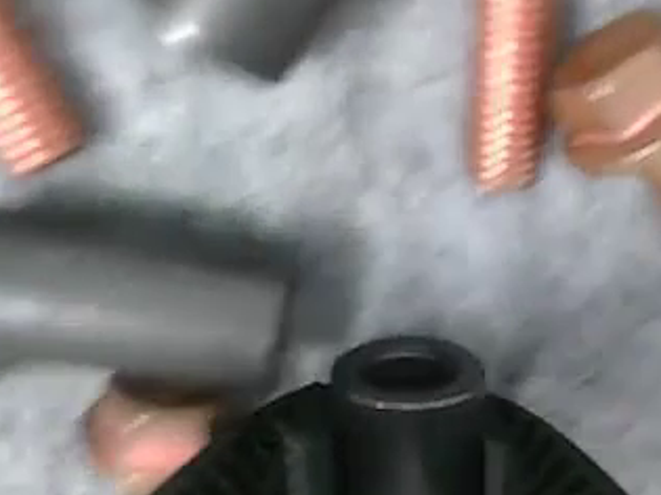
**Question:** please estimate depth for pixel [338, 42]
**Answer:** ~4.3 inches

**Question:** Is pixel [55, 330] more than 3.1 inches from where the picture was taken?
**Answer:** yes

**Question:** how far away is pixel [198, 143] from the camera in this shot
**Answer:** ~4.5 inches

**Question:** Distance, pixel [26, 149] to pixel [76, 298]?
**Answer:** ~0.7 inches

